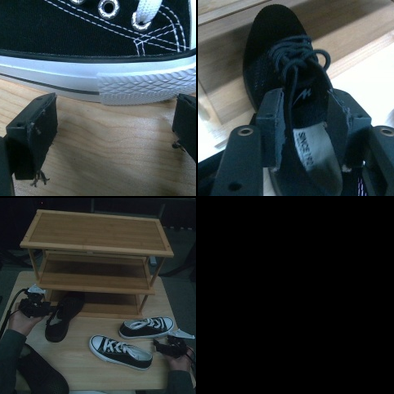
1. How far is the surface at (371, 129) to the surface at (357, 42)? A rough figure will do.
29 centimetres.
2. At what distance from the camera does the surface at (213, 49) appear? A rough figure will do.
29 centimetres.
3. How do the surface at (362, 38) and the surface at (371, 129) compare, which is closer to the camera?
The surface at (371, 129).
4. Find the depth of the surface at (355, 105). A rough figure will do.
9 centimetres.
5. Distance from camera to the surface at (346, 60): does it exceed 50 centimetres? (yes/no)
No.
